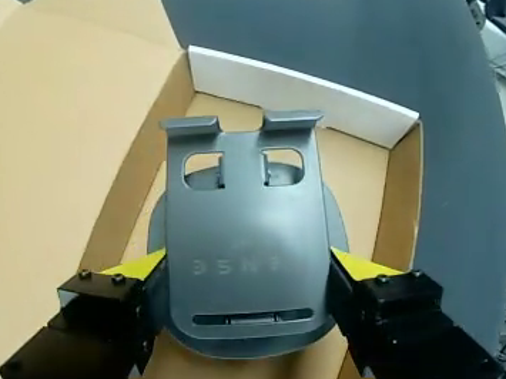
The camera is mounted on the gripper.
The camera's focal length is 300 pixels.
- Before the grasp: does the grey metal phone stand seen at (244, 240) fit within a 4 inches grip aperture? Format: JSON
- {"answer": true}
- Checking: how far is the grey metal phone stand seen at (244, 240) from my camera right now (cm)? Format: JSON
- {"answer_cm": 10.6}
